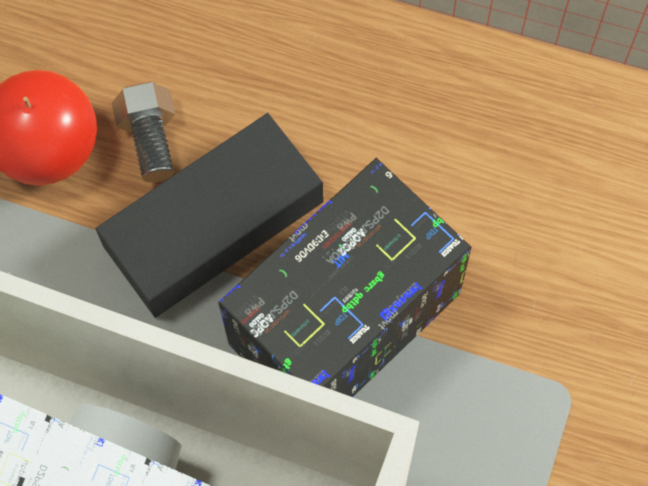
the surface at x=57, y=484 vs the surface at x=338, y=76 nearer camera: The surface at x=57, y=484
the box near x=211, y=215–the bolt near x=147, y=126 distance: 0.074 m
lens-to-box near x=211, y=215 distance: 0.909 m
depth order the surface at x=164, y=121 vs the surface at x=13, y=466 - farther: The surface at x=164, y=121
